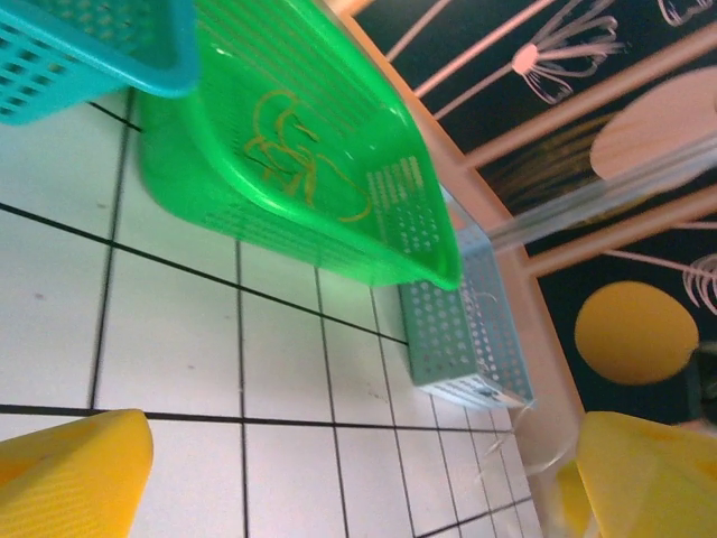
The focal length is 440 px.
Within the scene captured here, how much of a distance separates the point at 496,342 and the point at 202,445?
0.510 m

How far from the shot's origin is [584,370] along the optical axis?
0.779 meters

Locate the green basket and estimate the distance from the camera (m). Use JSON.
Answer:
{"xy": [370, 252], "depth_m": 0.343}

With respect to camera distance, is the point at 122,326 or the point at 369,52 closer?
the point at 122,326

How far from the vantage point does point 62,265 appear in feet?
0.780

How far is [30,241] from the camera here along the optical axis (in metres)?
0.229

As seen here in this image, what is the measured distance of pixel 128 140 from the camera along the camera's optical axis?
30.7cm

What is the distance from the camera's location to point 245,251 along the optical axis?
1.198 ft

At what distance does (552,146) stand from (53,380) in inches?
28.83

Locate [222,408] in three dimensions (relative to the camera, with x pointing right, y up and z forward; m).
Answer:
(-0.087, -0.089, 0.288)

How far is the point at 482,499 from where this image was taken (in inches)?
21.75

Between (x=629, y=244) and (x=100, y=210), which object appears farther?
(x=629, y=244)

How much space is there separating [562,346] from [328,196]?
0.560 meters

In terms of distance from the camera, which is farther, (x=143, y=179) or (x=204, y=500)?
(x=143, y=179)

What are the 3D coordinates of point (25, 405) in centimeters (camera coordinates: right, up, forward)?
(-15.2, -6.1, 20.1)

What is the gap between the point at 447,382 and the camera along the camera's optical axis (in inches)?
19.54

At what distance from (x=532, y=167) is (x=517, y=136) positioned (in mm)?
97

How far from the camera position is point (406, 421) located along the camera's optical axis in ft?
1.550

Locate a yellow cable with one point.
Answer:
(294, 155)
